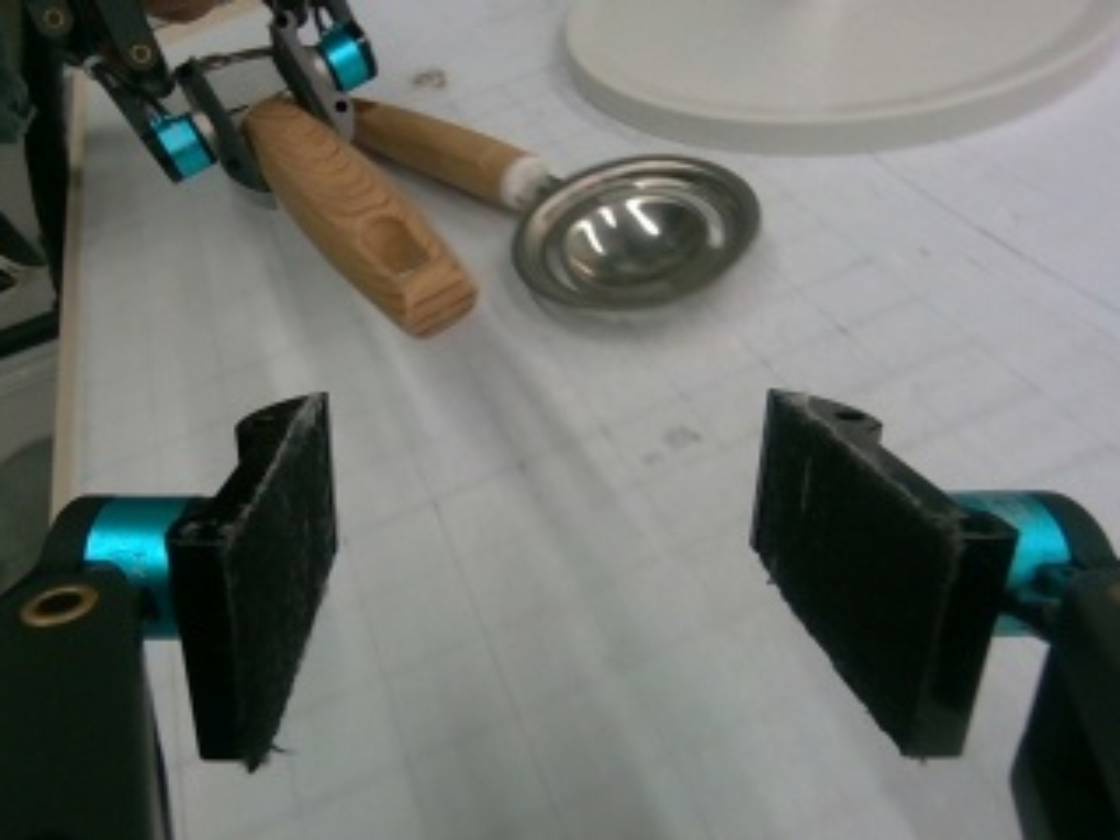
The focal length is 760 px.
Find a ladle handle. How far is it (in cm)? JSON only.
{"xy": [435, 148], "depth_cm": 27.5}
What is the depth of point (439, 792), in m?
0.147
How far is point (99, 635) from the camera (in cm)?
6.1
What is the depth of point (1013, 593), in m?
0.071
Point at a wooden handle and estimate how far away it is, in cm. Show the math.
Pixel: (358, 218)
Opposite edges: (320, 250), (387, 183)
Span in the image = √((387 - 320)² + (250 - 183)²) = 95 px
True span ≈ 2.2 cm
Depth = focal length · true span / span in the image = 760 · 2.2 / 95 = 17.6 cm
